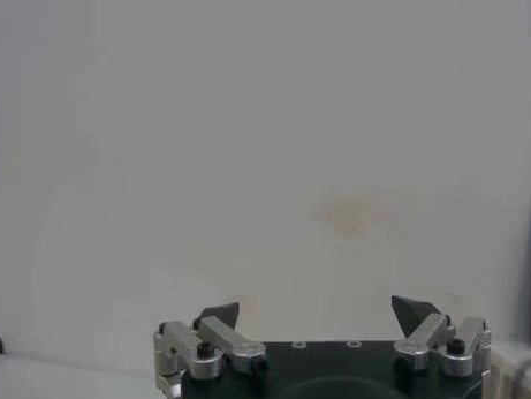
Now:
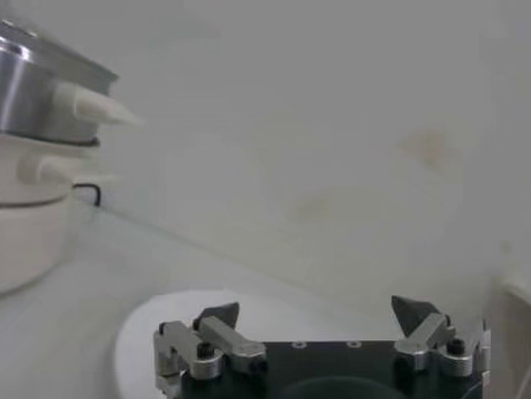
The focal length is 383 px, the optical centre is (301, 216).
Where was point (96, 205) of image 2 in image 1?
[0, 352]
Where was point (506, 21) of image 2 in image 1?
[384, 71]
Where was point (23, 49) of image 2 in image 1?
out of view
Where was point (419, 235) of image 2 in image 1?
[355, 304]
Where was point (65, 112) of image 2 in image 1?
out of view
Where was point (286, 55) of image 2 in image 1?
[172, 153]
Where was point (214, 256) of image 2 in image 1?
[138, 379]
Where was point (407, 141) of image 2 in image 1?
[316, 209]
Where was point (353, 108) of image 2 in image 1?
[252, 190]
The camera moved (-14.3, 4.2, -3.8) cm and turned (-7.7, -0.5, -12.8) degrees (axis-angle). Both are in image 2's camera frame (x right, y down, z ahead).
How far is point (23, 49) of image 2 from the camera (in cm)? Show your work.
Same point in image 1: out of view, so can't triangulate
Depth by eye ≈ 26.7 cm
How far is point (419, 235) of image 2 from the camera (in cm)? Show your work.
Same point in image 1: (355, 304)
Lens distortion: small
With the camera's turn undone = (355, 304) rotated by (7.7, 0.5, 12.8) degrees = (342, 261)
Parallax in x = 342 − 419 = -77 px
Pixels from centre = 342 − 301 = 41 px
Depth = (focal length × move right − pixels from centre × move ahead) / parallax = (383 × (-14.3) − 41 × (-3.8)) / (-77) = (-5476.9 − (-155.8)) / (-77) = -5321.1 / (-77) = 69.1 cm
